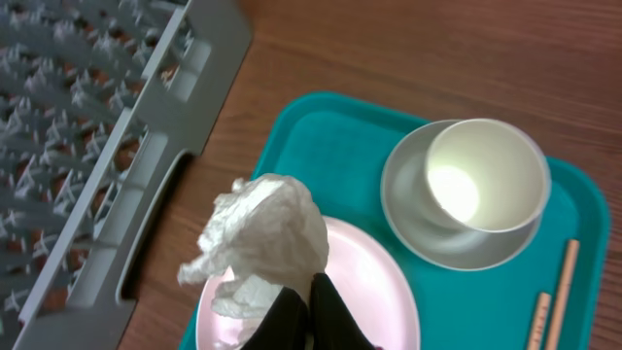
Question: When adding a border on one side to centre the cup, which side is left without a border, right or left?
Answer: left

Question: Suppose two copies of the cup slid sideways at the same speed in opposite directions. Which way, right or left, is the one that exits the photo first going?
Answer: right

